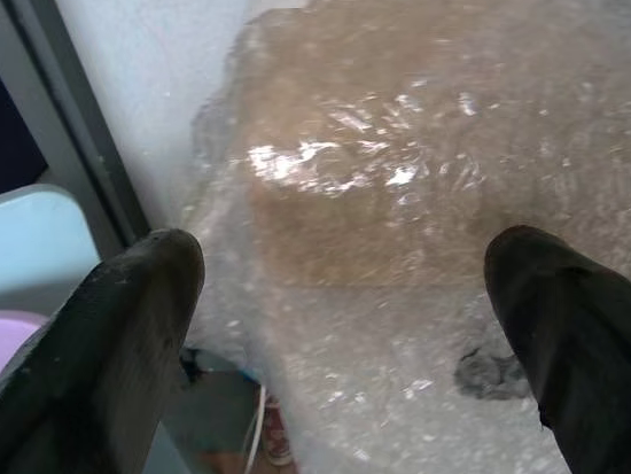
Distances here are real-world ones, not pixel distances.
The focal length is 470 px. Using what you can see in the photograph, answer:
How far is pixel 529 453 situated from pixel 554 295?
0.347 ft

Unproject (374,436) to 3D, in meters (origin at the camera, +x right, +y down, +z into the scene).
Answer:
(0.021, 0.071, 0.166)

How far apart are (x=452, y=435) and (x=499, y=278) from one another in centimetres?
8.8

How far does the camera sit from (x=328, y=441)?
176 millimetres

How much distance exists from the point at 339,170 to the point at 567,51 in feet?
0.184

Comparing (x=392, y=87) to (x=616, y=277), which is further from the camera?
(x=392, y=87)

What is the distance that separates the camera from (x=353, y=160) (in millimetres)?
108

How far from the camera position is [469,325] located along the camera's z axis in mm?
127

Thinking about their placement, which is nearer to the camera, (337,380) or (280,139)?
(280,139)

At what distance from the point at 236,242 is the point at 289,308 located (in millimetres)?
26

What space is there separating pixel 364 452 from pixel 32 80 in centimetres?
54.5

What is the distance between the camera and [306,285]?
0.133m

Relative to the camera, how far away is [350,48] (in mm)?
106

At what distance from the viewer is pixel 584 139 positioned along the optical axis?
3.97 inches

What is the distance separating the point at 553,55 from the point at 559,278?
53 millimetres

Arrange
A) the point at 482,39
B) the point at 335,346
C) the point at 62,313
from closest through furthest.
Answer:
the point at 62,313
the point at 482,39
the point at 335,346

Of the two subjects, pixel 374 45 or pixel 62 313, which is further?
pixel 374 45

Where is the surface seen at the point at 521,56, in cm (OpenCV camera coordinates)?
(4.5, -3.9, 10.0)

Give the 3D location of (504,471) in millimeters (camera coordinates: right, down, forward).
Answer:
(66, 82, 164)

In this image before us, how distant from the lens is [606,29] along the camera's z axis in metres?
0.100

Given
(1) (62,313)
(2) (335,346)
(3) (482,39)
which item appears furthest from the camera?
(2) (335,346)

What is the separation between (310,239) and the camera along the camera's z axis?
122mm

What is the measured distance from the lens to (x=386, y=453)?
171mm
